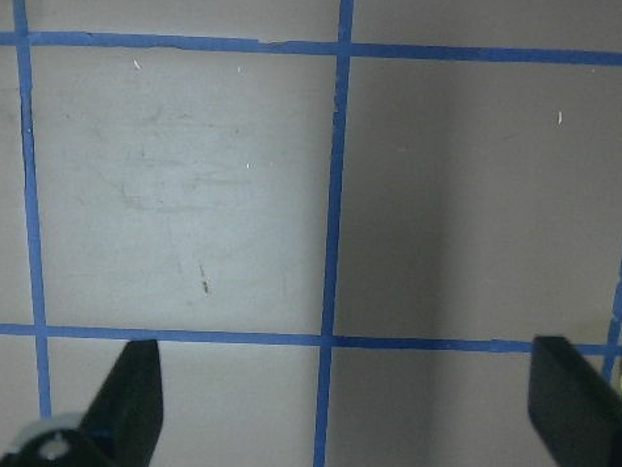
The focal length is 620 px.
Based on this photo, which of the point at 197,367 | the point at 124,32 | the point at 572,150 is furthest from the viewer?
the point at 197,367

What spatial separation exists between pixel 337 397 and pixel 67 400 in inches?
9.17

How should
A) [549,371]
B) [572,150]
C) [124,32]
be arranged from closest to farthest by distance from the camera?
[549,371] → [124,32] → [572,150]

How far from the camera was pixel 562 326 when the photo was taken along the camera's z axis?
1.711 ft

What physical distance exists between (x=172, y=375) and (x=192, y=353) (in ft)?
0.091

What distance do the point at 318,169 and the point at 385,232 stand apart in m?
0.075

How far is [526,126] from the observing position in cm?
47.2

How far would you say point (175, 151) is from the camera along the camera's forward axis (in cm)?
47.3

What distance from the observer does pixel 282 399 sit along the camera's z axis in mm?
538

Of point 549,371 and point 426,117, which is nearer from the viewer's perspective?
point 549,371

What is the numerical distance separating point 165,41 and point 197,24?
2.8 centimetres

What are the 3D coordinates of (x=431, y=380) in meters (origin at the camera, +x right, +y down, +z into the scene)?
(0.103, 0.126, 0.535)

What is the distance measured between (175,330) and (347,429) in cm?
17.3

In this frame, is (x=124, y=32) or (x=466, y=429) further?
(x=466, y=429)

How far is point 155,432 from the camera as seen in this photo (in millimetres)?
141

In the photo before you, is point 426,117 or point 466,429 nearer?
point 426,117

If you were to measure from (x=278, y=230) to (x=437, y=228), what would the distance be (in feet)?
0.418

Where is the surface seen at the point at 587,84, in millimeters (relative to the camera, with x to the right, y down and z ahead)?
(209, -112, 463)

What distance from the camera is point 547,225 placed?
495 mm

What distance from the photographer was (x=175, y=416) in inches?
21.31

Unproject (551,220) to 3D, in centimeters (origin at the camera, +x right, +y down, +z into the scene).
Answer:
(19.2, -1.1, 49.4)

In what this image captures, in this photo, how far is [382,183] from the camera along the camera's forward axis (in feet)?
1.587

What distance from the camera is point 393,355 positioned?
527mm
